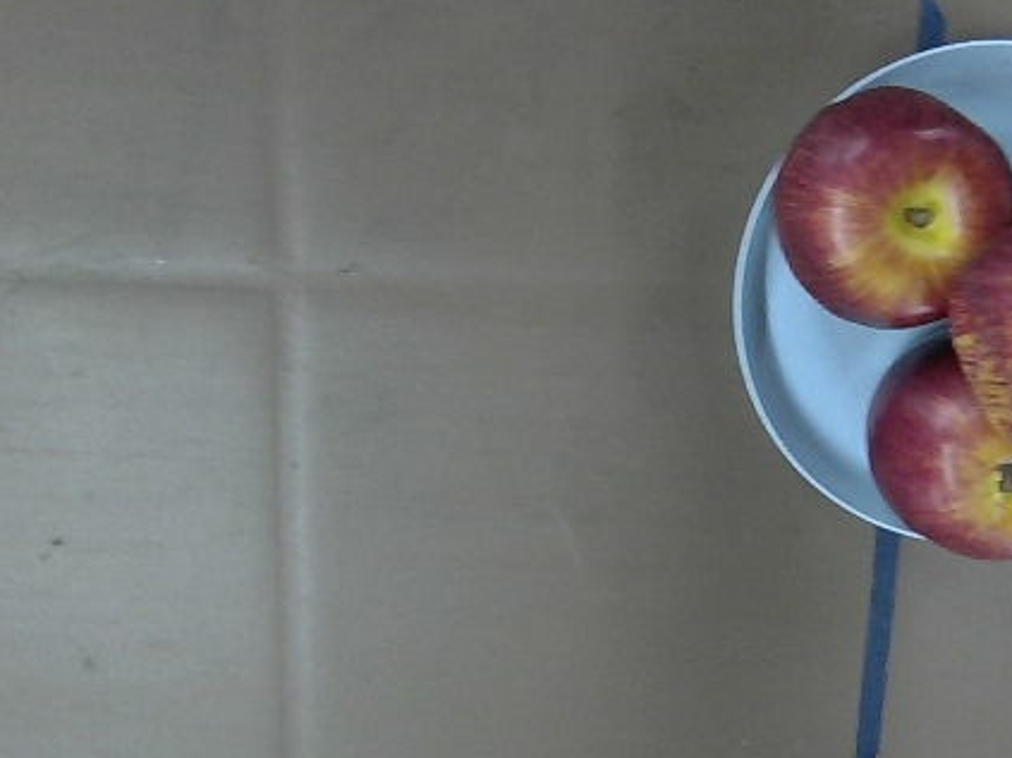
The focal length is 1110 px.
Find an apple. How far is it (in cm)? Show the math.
Location: (891, 192)
Opposite edges: (816, 297), (955, 112)
Apparent size = sqrt((955 - 816)^2 + (297 - 112)^2) = 231 px
Actual size: about 7.1 cm
Depth = focal length * actual size / apparent size = 1110 * 7.1 / 231 = 34.1 cm
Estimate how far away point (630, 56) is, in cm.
40.1
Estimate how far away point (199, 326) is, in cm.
42.0
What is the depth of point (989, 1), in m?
0.40
